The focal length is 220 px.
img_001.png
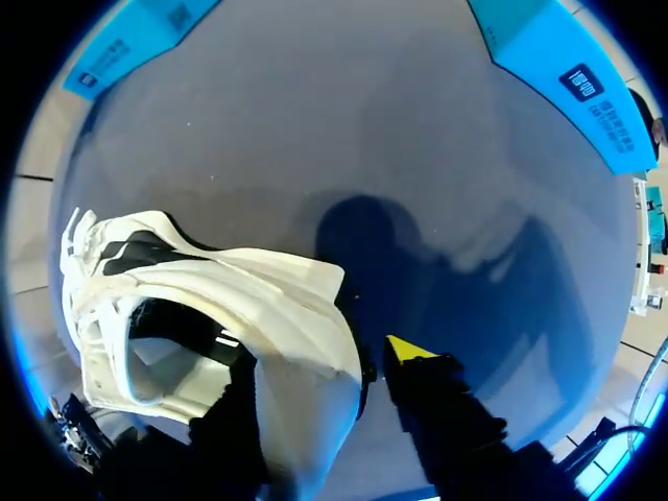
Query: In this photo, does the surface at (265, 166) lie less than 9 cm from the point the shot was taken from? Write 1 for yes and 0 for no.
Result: 0
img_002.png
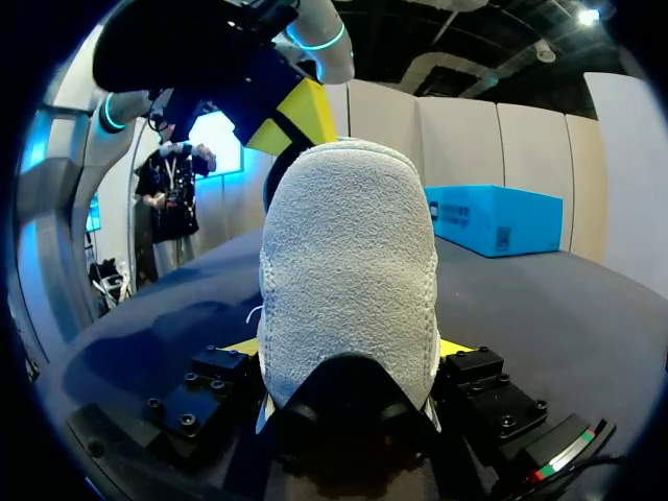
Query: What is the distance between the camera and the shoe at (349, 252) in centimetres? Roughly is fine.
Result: 7 cm
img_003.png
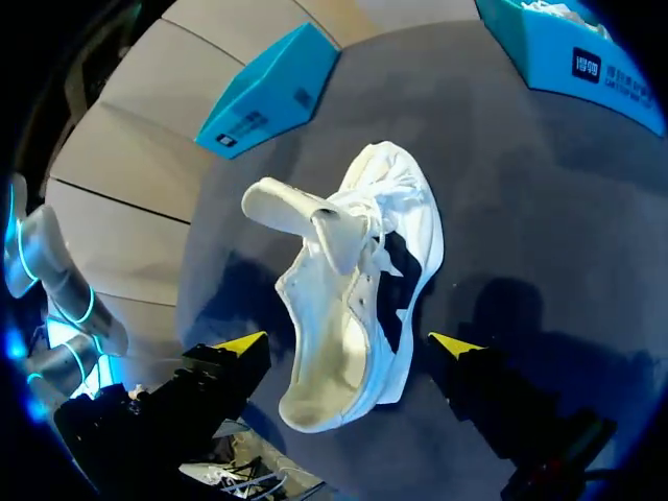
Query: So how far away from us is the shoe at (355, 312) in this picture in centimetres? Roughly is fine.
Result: 13 cm
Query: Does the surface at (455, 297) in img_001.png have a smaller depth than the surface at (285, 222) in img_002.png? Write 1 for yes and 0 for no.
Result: 0
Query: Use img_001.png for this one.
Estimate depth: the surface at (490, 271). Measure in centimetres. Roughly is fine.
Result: 15 cm
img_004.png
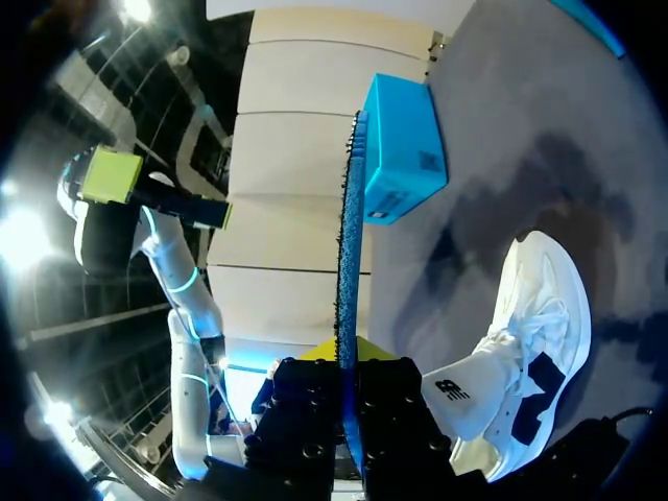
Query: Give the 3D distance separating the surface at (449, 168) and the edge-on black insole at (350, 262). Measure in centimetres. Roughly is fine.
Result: 39 cm
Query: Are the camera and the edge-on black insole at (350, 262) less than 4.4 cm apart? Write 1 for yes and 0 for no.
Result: 0
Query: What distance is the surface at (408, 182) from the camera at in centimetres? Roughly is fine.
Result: 40 cm
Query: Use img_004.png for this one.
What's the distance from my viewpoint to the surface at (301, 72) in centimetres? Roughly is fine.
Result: 140 cm
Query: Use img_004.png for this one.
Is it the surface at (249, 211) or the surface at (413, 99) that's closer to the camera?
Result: The surface at (413, 99)
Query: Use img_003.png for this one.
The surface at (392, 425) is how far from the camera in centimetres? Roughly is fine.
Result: 20 cm
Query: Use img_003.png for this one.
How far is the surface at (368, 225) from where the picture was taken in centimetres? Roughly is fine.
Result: 15 cm
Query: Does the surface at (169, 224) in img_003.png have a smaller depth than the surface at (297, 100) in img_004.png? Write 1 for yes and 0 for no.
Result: 1
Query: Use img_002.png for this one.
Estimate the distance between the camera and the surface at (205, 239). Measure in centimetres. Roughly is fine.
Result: 173 cm
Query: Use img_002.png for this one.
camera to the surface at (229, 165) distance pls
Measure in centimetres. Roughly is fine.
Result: 164 cm
